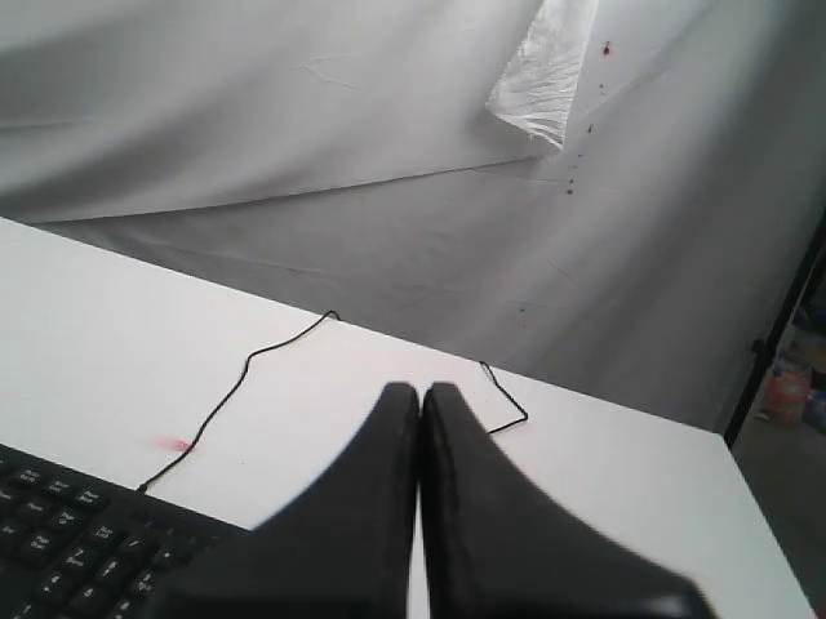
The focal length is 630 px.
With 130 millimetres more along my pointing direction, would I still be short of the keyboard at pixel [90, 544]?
Yes.
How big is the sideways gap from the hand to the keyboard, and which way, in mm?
left: 168
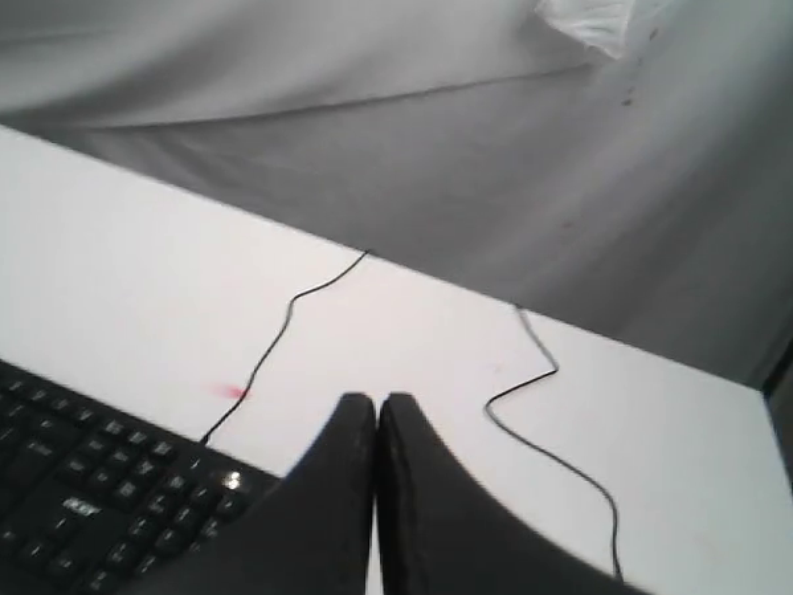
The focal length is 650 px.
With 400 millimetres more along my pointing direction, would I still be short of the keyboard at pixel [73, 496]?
No.
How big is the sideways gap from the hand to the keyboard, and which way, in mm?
left: 181
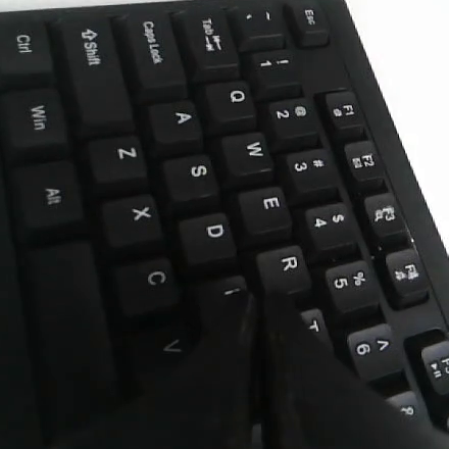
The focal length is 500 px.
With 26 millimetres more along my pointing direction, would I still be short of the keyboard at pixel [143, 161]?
Yes.
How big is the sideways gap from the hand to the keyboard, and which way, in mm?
left: 33
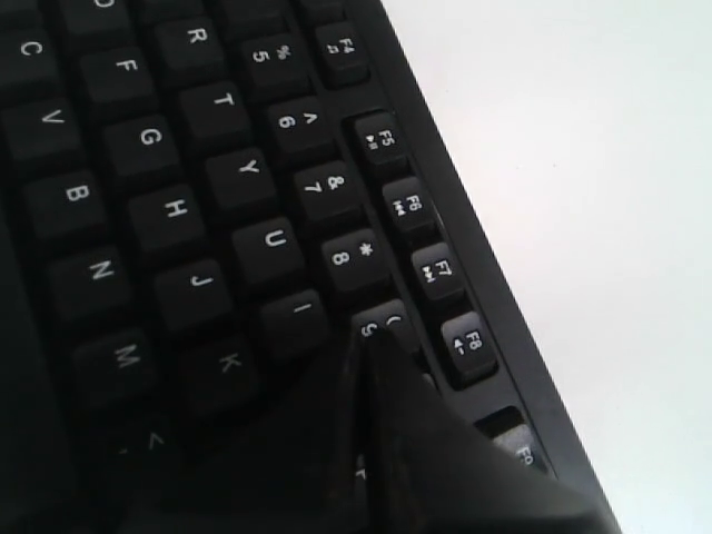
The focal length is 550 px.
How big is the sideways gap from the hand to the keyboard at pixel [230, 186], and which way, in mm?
left: 31
